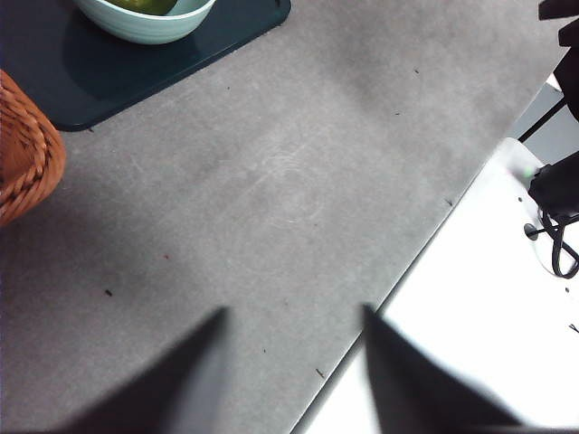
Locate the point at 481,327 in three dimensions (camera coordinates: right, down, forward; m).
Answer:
(0.170, 0.101, 0.378)

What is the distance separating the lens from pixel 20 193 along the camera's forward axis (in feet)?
0.705

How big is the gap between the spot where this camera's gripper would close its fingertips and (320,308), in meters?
0.207

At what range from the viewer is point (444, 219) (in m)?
0.408

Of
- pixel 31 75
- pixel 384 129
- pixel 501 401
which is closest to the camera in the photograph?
pixel 501 401

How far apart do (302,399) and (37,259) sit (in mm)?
200

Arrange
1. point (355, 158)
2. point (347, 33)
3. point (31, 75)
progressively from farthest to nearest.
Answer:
point (347, 33), point (355, 158), point (31, 75)

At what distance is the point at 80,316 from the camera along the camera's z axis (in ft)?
0.851

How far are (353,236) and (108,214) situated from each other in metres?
0.196

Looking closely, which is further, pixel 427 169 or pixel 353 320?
pixel 427 169

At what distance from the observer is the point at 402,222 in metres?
0.385

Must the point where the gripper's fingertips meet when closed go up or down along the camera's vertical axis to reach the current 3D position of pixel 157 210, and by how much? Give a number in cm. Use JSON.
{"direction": "up", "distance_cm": 3.5}

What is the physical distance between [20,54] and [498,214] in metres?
0.453

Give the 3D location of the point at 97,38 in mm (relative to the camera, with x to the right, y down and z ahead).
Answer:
(-158, -143, 328)

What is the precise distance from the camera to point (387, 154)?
40.9cm

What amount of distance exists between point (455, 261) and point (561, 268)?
0.145 metres

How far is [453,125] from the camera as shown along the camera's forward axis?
0.463 m

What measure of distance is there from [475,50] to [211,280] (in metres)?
0.455

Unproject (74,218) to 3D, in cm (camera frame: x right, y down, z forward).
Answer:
(-14.9, 0.1, 27.8)

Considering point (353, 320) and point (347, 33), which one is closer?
point (353, 320)

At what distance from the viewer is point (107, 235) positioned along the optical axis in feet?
0.927

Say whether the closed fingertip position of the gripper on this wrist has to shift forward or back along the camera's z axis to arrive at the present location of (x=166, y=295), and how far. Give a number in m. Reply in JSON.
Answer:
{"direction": "forward", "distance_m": 0.160}

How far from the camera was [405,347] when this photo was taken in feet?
0.335

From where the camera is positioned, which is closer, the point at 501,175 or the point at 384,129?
the point at 384,129

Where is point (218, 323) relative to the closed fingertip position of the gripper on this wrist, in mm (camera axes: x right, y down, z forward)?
(-56, 45, 168)

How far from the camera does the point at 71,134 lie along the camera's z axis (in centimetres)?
29.7

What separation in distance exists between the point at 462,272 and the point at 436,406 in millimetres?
331
